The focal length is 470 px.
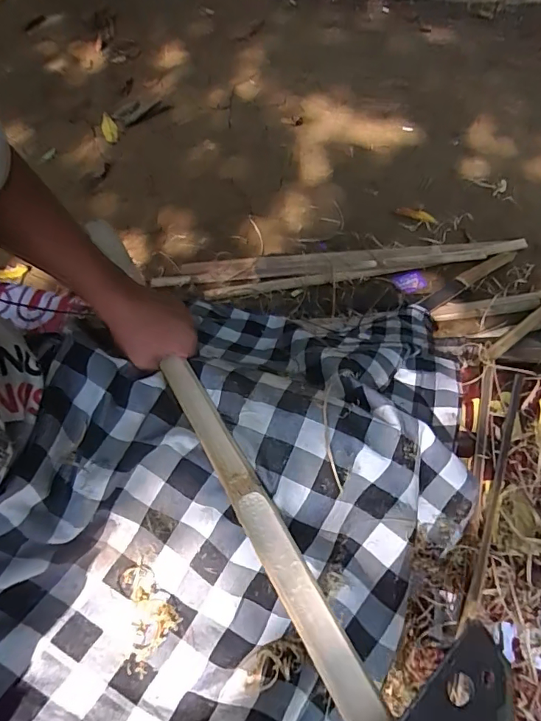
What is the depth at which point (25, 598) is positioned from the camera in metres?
0.40

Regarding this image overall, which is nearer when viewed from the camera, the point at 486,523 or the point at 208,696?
the point at 208,696

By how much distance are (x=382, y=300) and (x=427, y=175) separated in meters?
0.49

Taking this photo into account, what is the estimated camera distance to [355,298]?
1.22m

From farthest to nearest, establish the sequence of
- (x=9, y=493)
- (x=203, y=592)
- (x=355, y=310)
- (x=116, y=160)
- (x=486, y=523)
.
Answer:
(x=116, y=160) > (x=355, y=310) > (x=486, y=523) > (x=203, y=592) > (x=9, y=493)

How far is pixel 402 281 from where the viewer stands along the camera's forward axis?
1241 millimetres

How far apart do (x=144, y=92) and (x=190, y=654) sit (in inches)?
73.02

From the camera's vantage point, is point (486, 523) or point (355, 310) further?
point (355, 310)

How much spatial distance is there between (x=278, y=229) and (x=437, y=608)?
3.456ft

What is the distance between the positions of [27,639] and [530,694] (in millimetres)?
505

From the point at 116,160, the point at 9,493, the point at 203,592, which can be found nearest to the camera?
the point at 9,493

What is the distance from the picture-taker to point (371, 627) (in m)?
0.43

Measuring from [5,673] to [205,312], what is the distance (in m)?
0.47

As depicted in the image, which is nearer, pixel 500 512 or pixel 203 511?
pixel 203 511

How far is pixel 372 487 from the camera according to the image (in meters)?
0.44

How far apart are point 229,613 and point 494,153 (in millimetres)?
1459

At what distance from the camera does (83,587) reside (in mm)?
418

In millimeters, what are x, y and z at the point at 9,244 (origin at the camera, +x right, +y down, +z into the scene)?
(-235, -105, 420)

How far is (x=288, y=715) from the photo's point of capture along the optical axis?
39.6 centimetres

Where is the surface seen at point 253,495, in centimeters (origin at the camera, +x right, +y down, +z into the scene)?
(-1.5, 11.6, 39.9)

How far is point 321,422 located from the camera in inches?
16.98

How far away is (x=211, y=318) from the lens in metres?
0.69

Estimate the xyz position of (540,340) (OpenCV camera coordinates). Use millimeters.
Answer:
(645, -48, 1112)
